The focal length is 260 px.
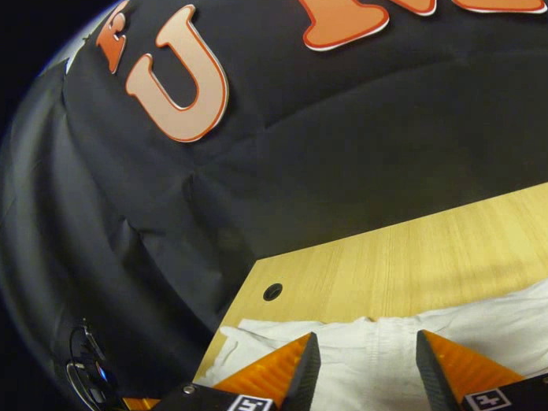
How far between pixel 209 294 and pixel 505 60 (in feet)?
3.318

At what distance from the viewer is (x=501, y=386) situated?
0.118 feet

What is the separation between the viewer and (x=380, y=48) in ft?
0.821

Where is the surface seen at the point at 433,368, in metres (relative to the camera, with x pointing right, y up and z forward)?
(0.063, -0.082, 0.072)

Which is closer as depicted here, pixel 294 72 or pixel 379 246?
pixel 294 72

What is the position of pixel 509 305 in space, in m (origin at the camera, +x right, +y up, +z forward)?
(0.260, -0.131, 0.172)

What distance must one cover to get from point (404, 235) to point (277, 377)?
1.380 ft

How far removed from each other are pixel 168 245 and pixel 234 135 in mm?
518

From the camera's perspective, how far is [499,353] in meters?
0.128

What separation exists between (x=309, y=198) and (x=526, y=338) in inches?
17.38

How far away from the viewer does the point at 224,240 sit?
0.719 meters

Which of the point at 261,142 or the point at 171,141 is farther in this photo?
the point at 171,141

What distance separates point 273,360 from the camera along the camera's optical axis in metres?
0.109

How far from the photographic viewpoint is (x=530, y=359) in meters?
0.095

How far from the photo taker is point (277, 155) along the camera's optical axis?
0.446 metres

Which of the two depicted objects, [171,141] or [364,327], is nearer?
[364,327]

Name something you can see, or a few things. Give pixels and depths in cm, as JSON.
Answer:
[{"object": "trousers", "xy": [514, 323], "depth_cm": 14.5}, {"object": "counter", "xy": [483, 246], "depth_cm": 28.3}]

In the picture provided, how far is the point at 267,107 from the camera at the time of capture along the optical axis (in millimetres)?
384
